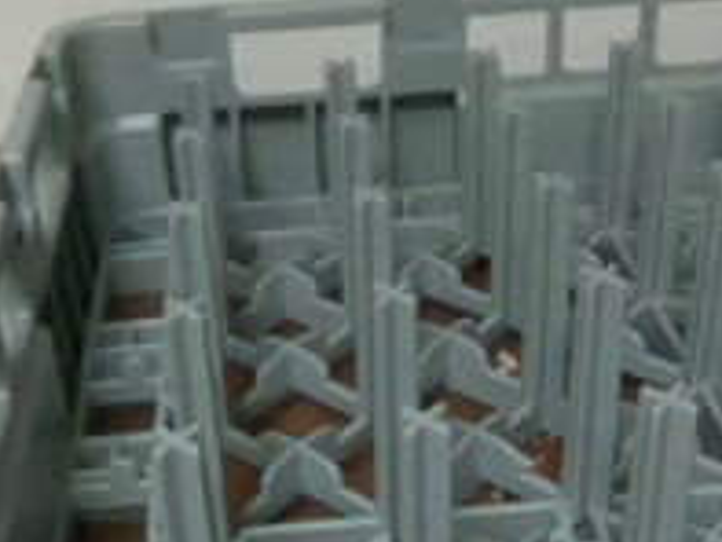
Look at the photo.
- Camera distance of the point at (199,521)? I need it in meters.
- roughly 0.261 m
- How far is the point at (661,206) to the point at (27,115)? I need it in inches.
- roughly 9.0 in
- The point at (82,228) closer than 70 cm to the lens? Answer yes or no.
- yes
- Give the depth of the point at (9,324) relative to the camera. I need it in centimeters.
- roughly 31.7 cm
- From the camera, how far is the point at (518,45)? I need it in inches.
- roughly 19.6 in
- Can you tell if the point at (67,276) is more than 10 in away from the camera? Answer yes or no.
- yes
